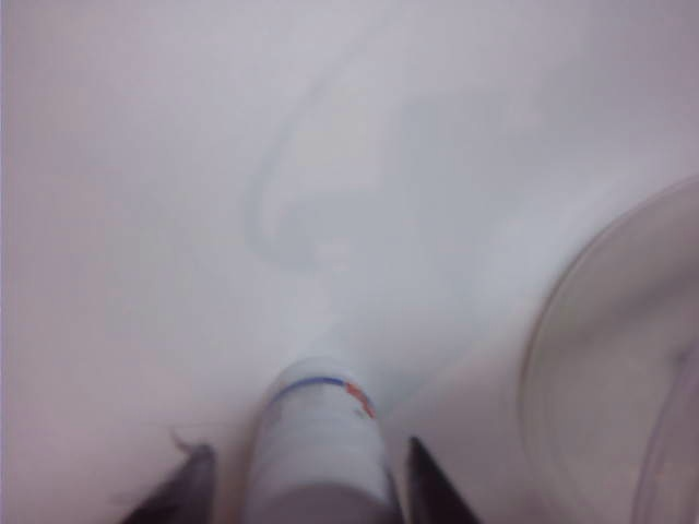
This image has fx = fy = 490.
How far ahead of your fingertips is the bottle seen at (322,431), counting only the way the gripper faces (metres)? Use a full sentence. The forward offset of the bottle seen at (322,431) from the gripper's fingertips along the approach axis is 0.007 metres.
